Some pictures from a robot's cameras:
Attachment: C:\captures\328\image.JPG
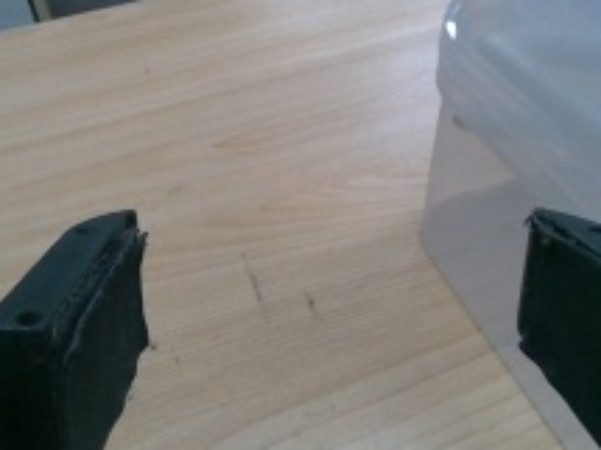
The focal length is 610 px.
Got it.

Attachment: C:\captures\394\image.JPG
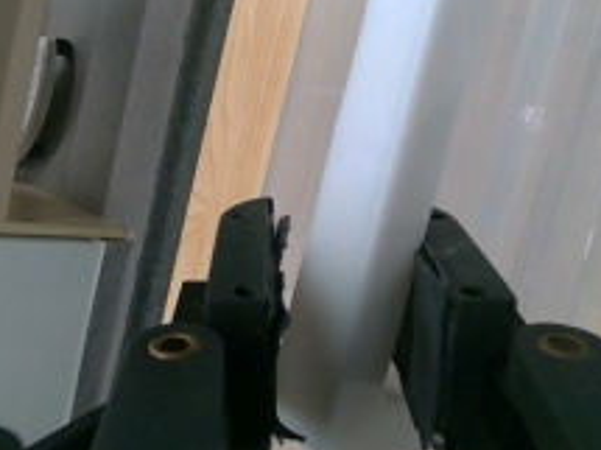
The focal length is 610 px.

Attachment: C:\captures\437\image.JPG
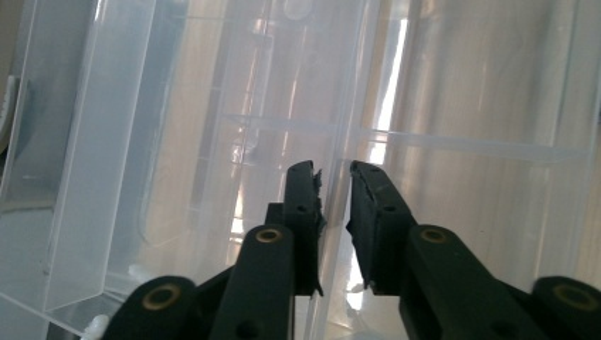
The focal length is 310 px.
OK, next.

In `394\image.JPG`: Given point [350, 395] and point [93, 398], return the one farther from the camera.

point [93, 398]

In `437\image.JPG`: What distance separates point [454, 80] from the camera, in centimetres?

20.4

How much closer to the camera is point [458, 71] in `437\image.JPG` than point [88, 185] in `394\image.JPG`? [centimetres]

148.5

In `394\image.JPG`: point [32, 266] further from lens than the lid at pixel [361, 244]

yes

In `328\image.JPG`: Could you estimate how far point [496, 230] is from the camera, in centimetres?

23.5

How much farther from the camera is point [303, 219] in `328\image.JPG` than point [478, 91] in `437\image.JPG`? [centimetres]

10.8

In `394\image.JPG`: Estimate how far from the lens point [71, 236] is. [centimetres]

142.4

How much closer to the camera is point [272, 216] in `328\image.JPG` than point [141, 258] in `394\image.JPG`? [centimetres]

120.4

